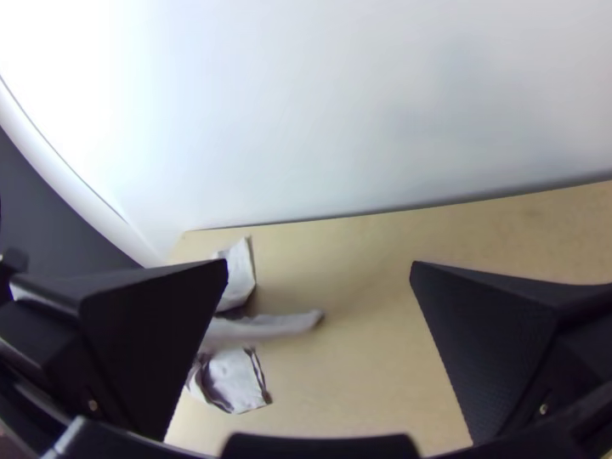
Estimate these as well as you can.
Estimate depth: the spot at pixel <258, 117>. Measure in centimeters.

Roughly 43.9 centimeters.

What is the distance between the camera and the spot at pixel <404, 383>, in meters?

Roughly 0.322 meters.

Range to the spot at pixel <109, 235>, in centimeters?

Roughly 134.3 centimeters.

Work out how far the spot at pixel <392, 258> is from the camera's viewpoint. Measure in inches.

Roughly 17.5 inches.

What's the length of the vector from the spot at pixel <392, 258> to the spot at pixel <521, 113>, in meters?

Roughly 0.296 meters.

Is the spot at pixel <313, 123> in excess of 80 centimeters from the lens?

No.

